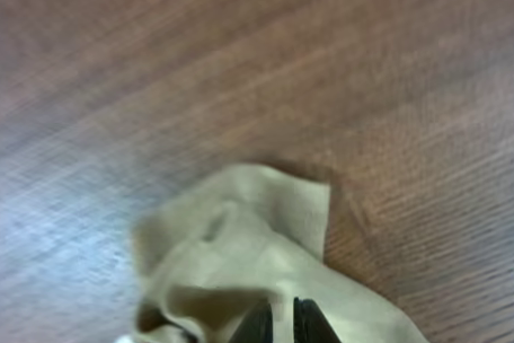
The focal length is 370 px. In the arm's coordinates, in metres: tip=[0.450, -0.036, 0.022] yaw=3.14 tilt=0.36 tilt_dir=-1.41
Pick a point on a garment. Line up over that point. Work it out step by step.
Garment: pixel (230, 243)
Going straight down, the gripper lands at: (296, 277)
Offset right in the image ≈ -0.023 m
Offset up in the image ≈ 0.011 m
Image right, in the arm's axes = (cos(yaw), sin(yaw)) = (cos(3.14), sin(3.14)) = (-1.000, 0.002)
Image up, in the arm's axes = (-sin(yaw), cos(yaw)) = (-0.002, -1.000)
Move = offset right × image right + offset up × image up = -0.023 × (-1.000, 0.002) + 0.011 × (-0.002, -1.000) = (0.023, -0.011) m
New position = tip + move = (0.450, -0.036) + (0.023, -0.011) = (0.473, -0.047) m
Length of the move = √(0.023² + (-0.011)²) = 0.025 m
Already lined up (within 0.02 m)? 0.025 ≥ 0.02, so no
